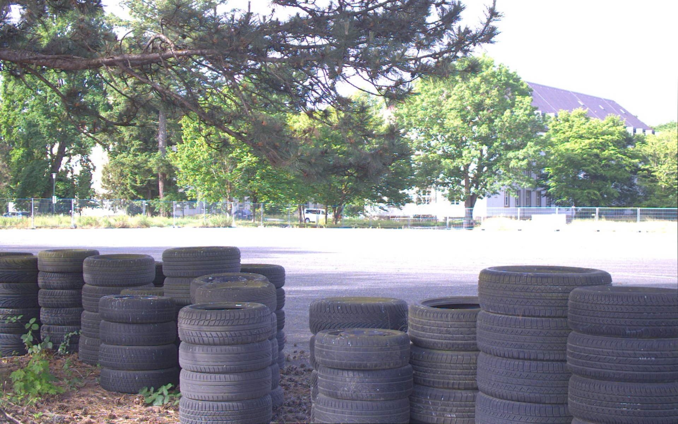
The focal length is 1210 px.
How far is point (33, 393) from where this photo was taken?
29.8 feet

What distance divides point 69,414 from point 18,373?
1.74 metres

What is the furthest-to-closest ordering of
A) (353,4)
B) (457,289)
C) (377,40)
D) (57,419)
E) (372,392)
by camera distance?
(457,289) → (353,4) → (377,40) → (57,419) → (372,392)

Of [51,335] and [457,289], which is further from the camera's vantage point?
[457,289]

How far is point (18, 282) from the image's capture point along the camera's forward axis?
11542 millimetres

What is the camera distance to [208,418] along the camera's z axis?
7874 millimetres

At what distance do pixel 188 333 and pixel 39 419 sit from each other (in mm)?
1312

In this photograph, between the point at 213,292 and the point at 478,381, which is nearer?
the point at 478,381

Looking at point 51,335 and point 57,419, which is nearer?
point 57,419

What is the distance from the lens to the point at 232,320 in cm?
786

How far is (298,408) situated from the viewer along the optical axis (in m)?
8.80

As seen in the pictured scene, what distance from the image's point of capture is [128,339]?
9392 millimetres

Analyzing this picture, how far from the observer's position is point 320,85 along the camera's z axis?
32.0 ft

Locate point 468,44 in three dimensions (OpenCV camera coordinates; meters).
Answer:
(1.09, -1.35, 10.07)

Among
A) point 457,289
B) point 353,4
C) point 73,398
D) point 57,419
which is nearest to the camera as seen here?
point 57,419

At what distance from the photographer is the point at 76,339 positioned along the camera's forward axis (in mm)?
11269

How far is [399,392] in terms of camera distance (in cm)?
696

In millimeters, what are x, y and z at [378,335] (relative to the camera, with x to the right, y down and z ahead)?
(257, 783, 7457)

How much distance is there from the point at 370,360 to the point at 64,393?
3.23 m

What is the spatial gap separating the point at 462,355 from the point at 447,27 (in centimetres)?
470

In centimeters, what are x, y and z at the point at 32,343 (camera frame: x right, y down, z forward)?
(-284, 127, 1131)

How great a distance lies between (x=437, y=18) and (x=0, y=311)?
501 centimetres

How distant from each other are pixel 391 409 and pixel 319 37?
14.2 feet
